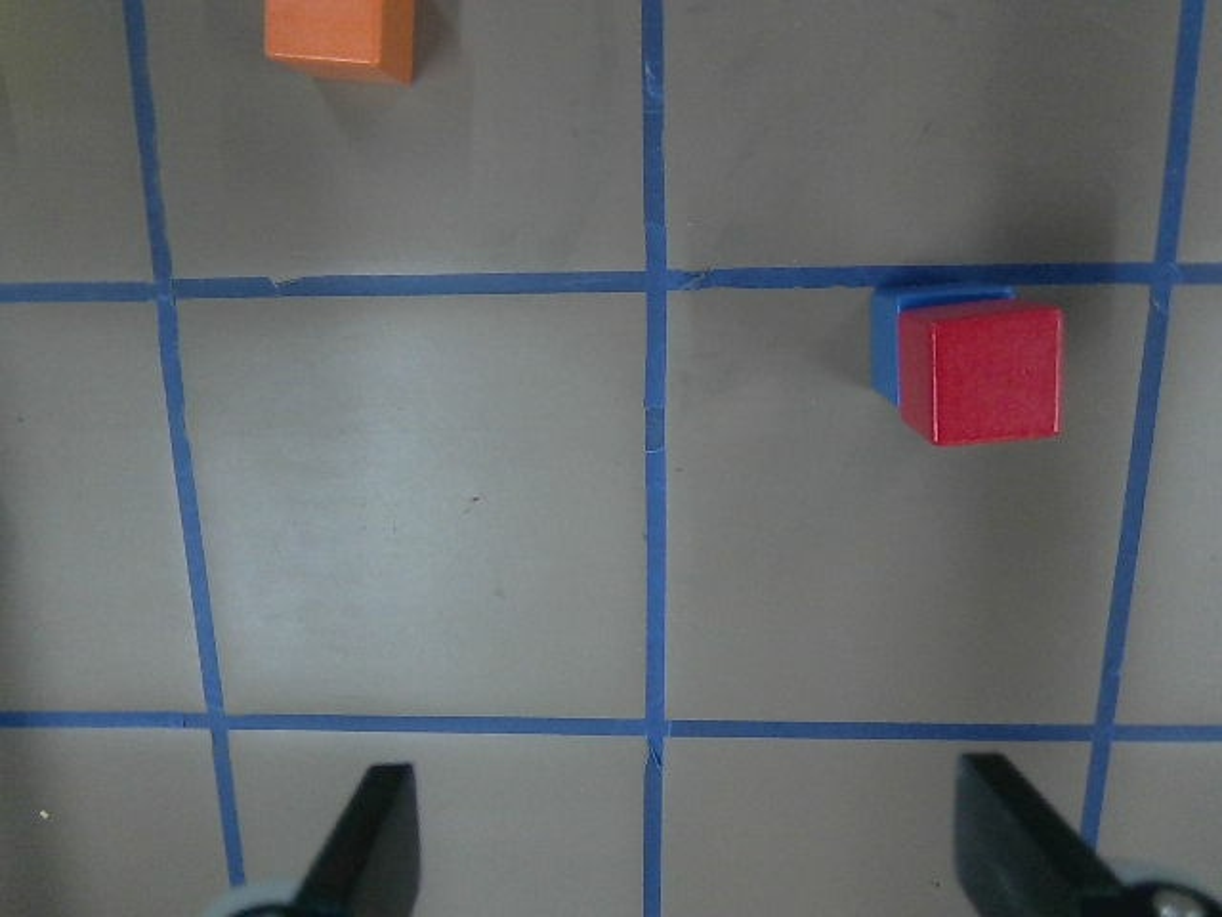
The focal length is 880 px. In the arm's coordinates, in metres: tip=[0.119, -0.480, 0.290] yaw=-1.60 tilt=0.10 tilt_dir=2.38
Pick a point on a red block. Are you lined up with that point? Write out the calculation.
Red block: pixel (978, 362)
Going straight down, the gripper lands at: (680, 476)
Gap right in the image ≈ 0.111 m
Gap up in the image ≈ 0.062 m
Image right, in the arm's axes = (cos(yaw), sin(yaw)) = (cos(-1.60), sin(-1.60)) = (-0.029, -1.000)
Image up, in the arm's axes = (-sin(yaw), cos(yaw)) = (1.000, -0.029)
Move = gap right · image right + gap up · image up = 0.111 · (-0.029, -1.000) + 0.062 · (1.000, -0.029) = (0.059, -0.113) m
New position = tip + move = (0.119, -0.480) + (0.059, -0.113) = (0.178, -0.593) m
Distance to move = √(0.059² + (-0.113)²) = 0.127 m
Lined up (within 0.02 m)? 0.127 ≥ 0.02, so no
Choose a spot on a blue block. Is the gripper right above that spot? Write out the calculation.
Blue block: pixel (892, 300)
Going straight down, the gripper lands at: (680, 476)
Gap right in the image ≈ 0.093 m
Gap up in the image ≈ 0.086 m
Image right, in the arm's axes = (cos(yaw), sin(yaw)) = (cos(-1.60), sin(-1.60)) = (-0.029, -1.000)
Image up, in the arm's axes = (-sin(yaw), cos(yaw)) = (1.000, -0.029)
Move = gap right · image right + gap up · image up = 0.093 · (-0.029, -1.000) + 0.086 · (1.000, -0.029) = (0.083, -0.095) m
New position = tip + move = (0.119, -0.480) + (0.083, -0.095) = (0.202, -0.575) m
Distance to move = √(0.083² + (-0.095)²) = 0.126 m
Lined up (within 0.02 m)? 0.126 ≥ 0.02, so no
